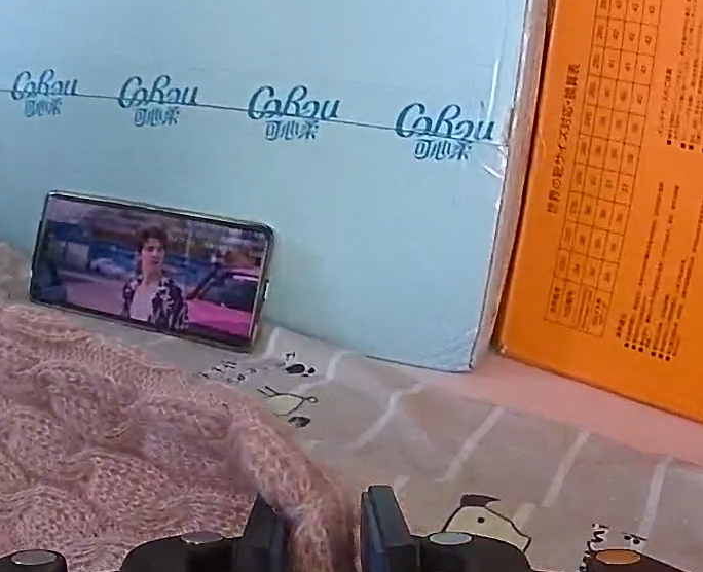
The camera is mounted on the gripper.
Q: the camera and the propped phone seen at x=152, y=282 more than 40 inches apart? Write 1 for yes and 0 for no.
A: 0
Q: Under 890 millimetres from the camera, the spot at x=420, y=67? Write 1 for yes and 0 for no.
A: 1
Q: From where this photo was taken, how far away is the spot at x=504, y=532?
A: 26.1 centimetres
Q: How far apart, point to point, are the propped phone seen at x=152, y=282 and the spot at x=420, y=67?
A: 20.4 centimetres
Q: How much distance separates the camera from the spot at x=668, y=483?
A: 31.8 centimetres
